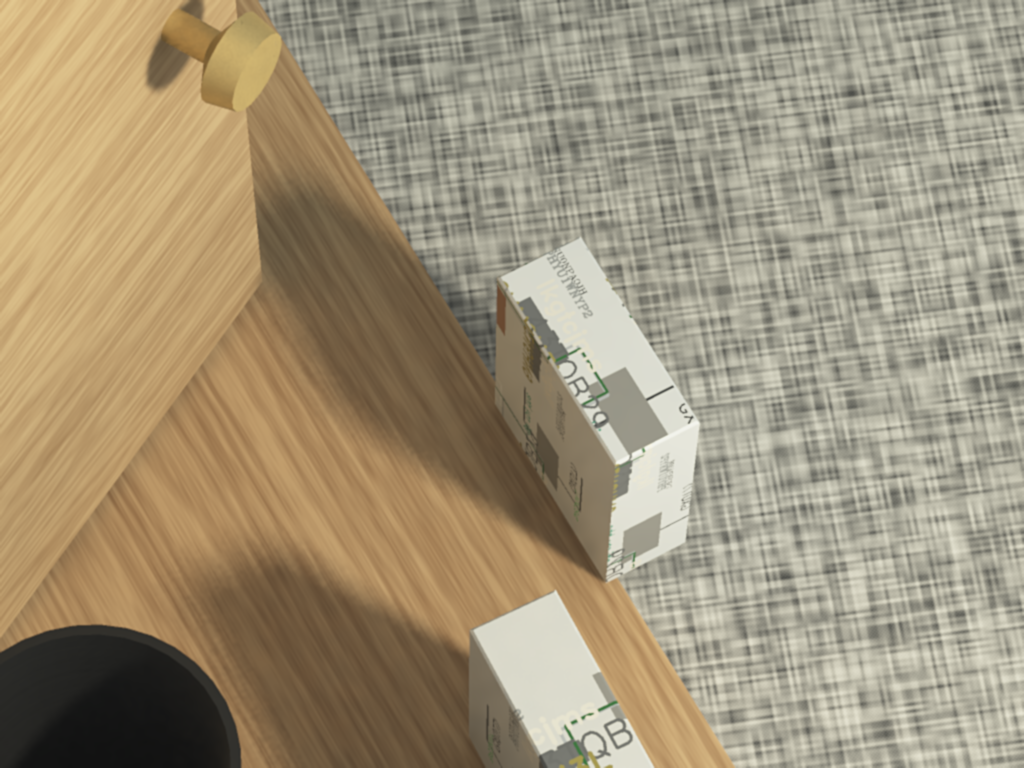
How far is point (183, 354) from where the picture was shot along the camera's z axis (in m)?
1.285

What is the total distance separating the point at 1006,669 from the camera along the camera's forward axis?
127.0 centimetres

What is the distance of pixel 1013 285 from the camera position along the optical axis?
1.327 metres

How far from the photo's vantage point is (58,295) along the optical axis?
1.156m

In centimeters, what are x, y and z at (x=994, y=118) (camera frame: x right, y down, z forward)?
(15.7, -8.7, 135.4)

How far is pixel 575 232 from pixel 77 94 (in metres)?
0.279

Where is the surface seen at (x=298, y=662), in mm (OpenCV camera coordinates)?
(-65, 85, 1266)

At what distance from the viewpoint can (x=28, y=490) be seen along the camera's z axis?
3.997 ft

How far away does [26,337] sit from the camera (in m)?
1.150

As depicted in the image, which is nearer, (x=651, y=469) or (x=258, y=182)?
(x=651, y=469)

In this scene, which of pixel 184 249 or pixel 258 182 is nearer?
pixel 184 249

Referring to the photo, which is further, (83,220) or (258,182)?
(258,182)

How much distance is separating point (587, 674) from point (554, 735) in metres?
0.021

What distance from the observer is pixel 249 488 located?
129.1 centimetres

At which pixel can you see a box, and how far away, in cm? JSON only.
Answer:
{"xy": [594, 409], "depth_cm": 120.6}

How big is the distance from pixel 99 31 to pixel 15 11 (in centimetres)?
6.0

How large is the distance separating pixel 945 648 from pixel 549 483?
5.19 inches

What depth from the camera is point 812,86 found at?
1358mm
